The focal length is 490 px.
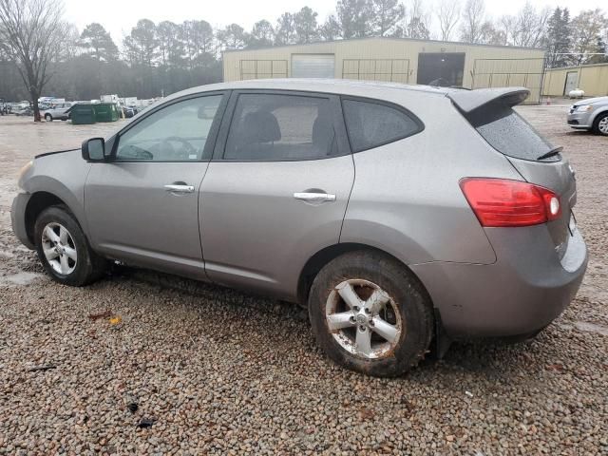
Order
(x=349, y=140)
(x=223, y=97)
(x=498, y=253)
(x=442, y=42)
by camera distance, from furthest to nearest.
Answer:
(x=442, y=42) → (x=223, y=97) → (x=349, y=140) → (x=498, y=253)

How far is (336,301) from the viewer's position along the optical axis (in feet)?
9.39

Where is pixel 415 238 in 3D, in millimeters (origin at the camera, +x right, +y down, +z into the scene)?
(565, 55, 2473)

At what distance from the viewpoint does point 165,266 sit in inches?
141

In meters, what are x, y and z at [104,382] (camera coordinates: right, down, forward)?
(-1.14, 0.88, 2.79)

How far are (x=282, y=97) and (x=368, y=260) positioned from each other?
1227 millimetres

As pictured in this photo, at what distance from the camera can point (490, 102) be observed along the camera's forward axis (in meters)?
2.70

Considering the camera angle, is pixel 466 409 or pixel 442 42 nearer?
pixel 466 409

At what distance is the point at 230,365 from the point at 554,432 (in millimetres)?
1778

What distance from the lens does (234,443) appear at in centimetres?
233

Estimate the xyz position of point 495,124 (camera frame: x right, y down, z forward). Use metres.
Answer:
(1.05, -0.56, 2.67)

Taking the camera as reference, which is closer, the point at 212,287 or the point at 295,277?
the point at 295,277

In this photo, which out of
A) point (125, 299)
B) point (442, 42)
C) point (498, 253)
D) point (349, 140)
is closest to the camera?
point (498, 253)

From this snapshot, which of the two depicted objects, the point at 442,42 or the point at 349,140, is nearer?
the point at 349,140

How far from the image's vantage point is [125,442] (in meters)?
2.33

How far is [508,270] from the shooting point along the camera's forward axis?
2.35 metres

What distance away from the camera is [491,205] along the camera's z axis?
2344 millimetres

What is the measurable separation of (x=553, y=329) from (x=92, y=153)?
3.59 meters

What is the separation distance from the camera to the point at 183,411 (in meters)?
2.55

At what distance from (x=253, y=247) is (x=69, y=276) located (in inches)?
79.7

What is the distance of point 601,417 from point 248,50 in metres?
41.8

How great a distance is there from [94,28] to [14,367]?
8776cm

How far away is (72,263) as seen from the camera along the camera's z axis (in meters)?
4.21
